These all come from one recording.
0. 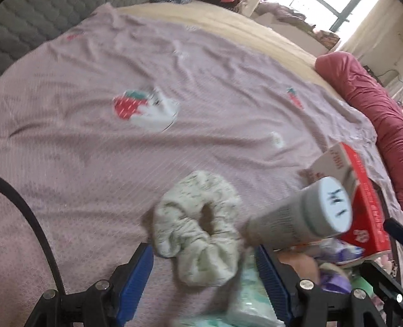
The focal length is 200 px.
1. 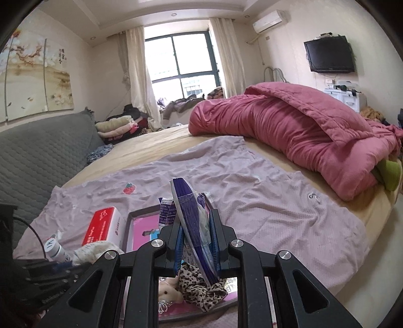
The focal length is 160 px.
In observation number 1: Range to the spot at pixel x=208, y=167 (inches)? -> 25.2 inches
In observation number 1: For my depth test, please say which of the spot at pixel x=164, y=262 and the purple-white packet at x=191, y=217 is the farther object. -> the purple-white packet at x=191, y=217
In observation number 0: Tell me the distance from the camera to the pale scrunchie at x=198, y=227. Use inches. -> 6.4 inches
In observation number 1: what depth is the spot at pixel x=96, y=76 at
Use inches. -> 83.4 inches
